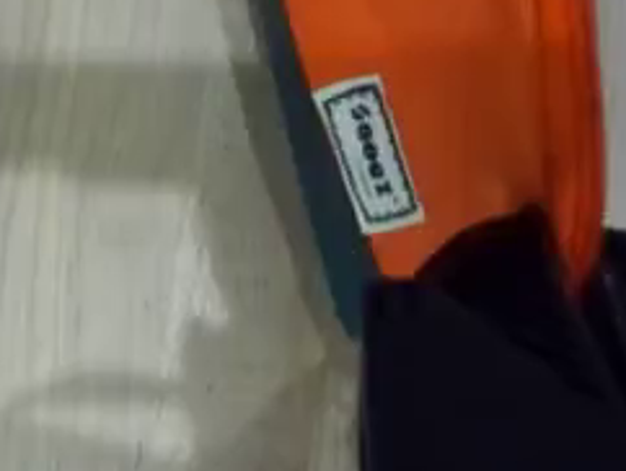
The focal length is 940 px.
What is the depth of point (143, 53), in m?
0.267
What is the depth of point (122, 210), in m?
0.265
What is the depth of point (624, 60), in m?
0.291
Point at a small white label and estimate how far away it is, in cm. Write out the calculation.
Location: (371, 159)
Endpoints: (345, 82), (394, 229)
Size in the image = √((394 - 345)² + (229 - 82)²) = 155 px
True size ≈ 3.4 cm
Depth = focal length × true size / size in the image = 940 × 3.4 / 155 = 20.6 cm
